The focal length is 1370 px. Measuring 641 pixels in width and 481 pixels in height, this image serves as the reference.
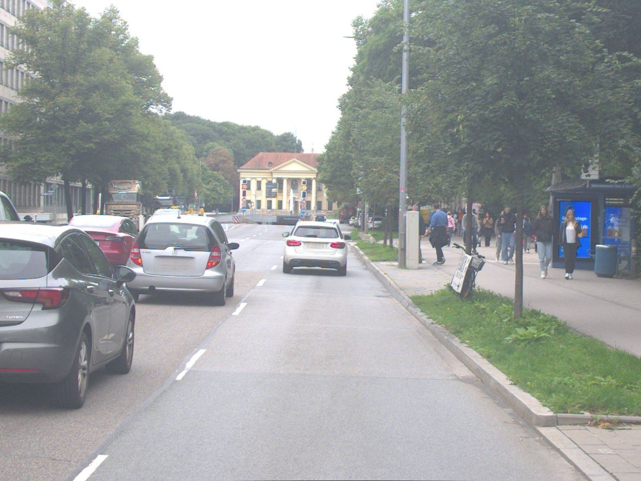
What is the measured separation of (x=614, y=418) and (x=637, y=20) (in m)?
25.1

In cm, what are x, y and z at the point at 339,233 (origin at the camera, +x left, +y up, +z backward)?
(-50, 20, -3707)

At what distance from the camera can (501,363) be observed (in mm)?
14499

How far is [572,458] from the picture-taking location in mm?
9262

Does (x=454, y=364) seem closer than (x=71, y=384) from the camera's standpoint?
No

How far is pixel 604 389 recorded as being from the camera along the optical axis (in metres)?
12.1

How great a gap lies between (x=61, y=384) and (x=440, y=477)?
296cm

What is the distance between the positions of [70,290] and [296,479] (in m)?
2.97

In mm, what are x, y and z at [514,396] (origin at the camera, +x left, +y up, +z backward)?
(-1746, -1393, -12319)

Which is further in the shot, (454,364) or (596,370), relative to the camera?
(454,364)

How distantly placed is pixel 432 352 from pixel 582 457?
7.21 m

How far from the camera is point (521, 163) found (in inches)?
737

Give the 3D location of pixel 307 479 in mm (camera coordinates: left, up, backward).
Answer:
(77, -1425, -8242)

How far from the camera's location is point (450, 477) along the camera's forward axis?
8471mm

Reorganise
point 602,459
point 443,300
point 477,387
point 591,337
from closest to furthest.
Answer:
1. point 602,459
2. point 477,387
3. point 591,337
4. point 443,300

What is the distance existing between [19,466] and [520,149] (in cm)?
1136

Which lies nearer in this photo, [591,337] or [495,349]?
[495,349]

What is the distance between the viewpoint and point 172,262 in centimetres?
2332

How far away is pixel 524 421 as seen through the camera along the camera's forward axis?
36.0 feet

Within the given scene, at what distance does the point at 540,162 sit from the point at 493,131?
2.61 feet

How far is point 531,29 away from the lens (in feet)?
59.7

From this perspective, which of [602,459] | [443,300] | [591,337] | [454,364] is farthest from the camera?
[443,300]

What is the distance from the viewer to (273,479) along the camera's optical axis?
8229 mm
